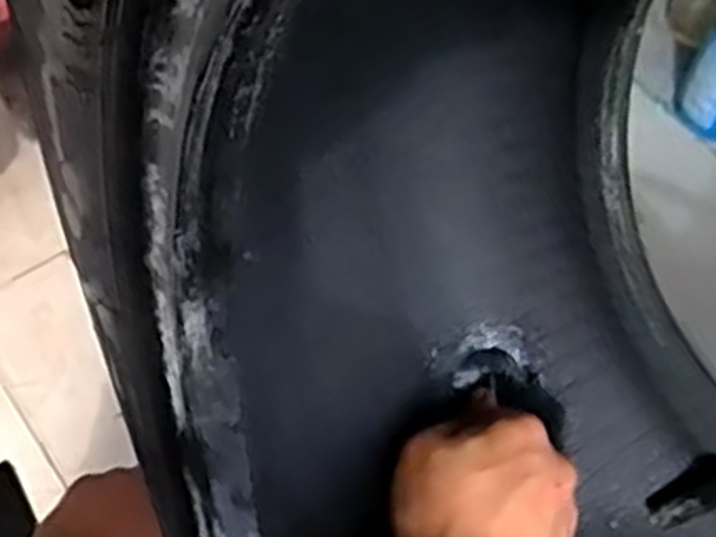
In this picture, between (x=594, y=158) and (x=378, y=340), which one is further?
(x=378, y=340)

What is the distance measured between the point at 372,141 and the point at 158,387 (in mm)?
169

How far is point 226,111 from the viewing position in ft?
0.764

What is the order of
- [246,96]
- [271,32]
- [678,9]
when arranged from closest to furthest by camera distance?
[271,32] < [246,96] < [678,9]

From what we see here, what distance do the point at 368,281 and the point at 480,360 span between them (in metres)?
0.079

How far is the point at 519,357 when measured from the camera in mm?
507

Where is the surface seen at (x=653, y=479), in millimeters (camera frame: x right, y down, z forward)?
(143, 103, 498)

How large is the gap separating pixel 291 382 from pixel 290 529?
0.068 meters

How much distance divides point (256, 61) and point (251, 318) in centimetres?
24.5

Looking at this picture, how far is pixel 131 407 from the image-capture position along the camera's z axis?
13.69 inches

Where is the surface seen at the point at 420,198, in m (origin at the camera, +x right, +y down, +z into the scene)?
(0.029, -0.033, 0.468)

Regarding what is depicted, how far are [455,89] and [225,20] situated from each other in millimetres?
254

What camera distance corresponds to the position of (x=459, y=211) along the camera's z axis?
1.550 ft

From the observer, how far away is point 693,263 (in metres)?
0.825

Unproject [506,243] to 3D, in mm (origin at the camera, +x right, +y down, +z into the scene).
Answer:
(69, -12, 479)

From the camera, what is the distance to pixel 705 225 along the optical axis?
0.805 metres

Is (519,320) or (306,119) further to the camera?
(519,320)

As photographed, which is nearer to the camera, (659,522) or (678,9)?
(659,522)

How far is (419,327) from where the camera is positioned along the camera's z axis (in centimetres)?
49.6

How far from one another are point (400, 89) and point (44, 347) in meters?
1.277

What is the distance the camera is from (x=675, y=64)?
2.525 ft

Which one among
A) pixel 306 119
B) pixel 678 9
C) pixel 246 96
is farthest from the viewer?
pixel 678 9

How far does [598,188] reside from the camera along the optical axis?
1.320 ft
